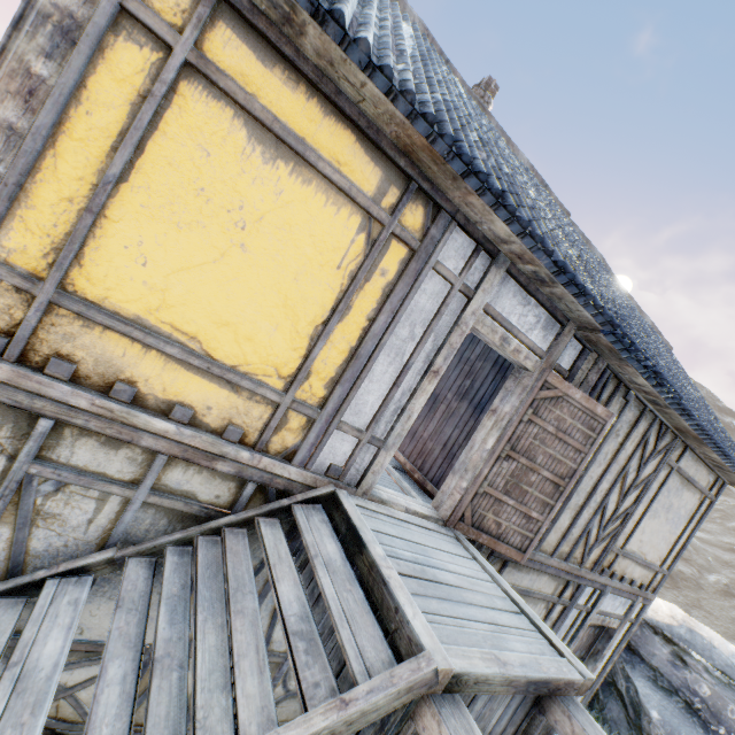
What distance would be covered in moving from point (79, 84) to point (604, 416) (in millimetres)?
5675

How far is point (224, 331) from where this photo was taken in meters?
2.88

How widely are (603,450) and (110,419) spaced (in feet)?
20.0

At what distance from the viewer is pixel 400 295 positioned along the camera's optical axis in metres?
3.37

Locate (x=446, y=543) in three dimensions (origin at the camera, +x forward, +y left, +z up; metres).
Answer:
(3.89, -0.83, -1.87)

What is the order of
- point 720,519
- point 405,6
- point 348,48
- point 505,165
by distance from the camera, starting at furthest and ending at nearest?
point 720,519 > point 405,6 > point 505,165 > point 348,48

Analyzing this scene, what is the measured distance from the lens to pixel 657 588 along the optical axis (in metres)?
7.52

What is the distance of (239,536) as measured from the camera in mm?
3062

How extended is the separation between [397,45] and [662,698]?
1210 cm

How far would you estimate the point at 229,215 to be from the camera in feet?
8.79

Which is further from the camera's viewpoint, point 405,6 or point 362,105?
point 405,6

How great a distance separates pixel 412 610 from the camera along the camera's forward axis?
2365 mm

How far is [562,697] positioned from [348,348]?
3.13 meters

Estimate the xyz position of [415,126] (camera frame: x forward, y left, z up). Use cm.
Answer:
(249, -32, 163)

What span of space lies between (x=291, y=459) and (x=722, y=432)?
909cm

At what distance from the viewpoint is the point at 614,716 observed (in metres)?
7.85

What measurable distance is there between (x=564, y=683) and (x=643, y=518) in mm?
5088

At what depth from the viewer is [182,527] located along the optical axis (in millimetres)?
3150

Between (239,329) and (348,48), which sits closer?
(348,48)

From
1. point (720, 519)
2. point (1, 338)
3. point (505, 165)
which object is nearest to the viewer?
point (1, 338)

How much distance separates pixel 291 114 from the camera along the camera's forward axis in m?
2.66

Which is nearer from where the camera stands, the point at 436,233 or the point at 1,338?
the point at 1,338

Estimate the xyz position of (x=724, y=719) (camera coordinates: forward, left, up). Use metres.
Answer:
(7.16, -6.94, -6.85)
